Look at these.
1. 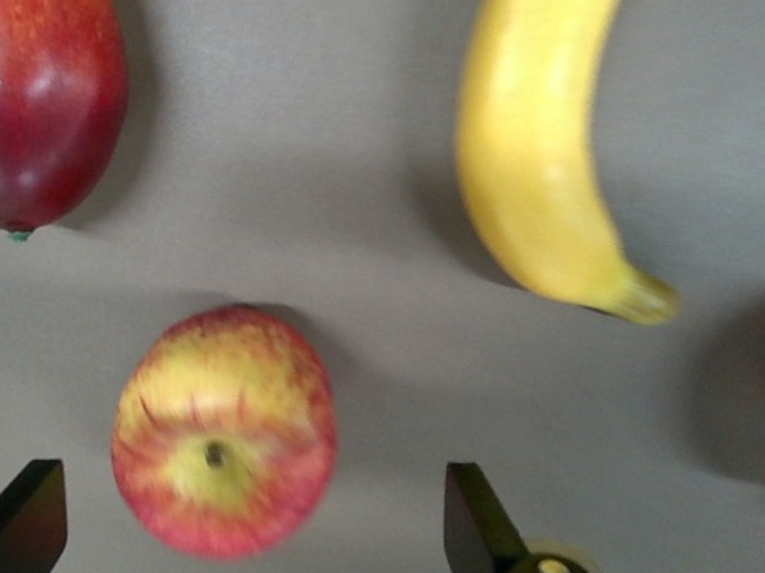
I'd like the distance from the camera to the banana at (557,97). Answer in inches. 7.3 inches
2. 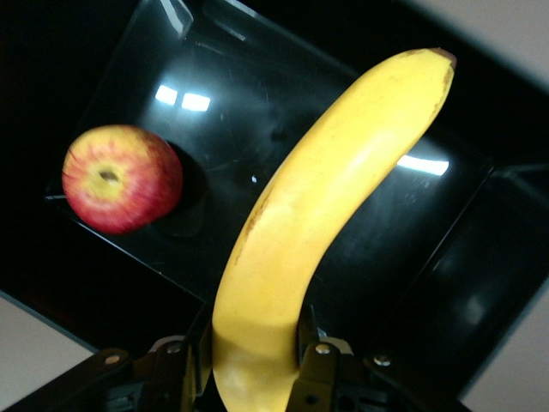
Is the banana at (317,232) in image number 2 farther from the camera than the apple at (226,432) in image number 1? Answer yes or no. No
